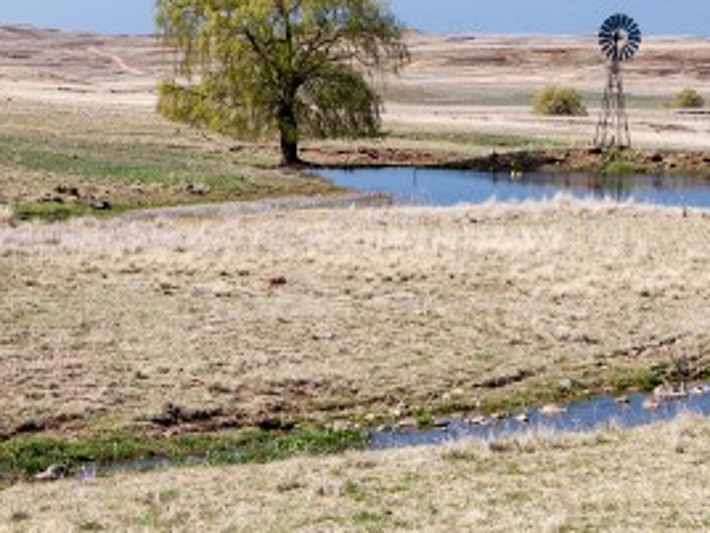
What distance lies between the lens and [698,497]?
15.2 meters

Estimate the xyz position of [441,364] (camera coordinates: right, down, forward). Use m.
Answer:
(1.56, 1.77, 25.26)

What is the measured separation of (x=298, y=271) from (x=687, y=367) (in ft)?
40.3

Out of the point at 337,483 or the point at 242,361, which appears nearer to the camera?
the point at 337,483

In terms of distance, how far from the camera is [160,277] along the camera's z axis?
3346cm

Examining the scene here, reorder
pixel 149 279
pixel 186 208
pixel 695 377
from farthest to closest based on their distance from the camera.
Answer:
pixel 186 208 > pixel 149 279 > pixel 695 377

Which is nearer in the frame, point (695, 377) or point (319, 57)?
point (695, 377)

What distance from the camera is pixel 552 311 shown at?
3037 centimetres

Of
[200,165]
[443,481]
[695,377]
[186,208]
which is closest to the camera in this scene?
[443,481]

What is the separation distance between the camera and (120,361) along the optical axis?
2515 cm

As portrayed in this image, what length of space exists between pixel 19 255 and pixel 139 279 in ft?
12.8

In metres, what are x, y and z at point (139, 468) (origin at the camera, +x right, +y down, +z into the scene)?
(-2.86, 2.73, 19.61)

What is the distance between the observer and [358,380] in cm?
2421

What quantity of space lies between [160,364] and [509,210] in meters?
25.5

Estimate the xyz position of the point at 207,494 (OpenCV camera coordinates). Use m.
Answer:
(-1.71, 2.71, 17.12)

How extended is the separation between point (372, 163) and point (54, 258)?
4227cm

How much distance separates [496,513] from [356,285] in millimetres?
18089

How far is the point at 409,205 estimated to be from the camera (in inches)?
2077

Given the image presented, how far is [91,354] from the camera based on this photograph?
84.3ft

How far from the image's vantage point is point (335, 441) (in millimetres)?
20696

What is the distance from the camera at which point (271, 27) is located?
224 feet

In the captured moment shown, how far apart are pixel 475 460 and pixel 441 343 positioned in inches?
354

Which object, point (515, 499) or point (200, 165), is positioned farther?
point (200, 165)
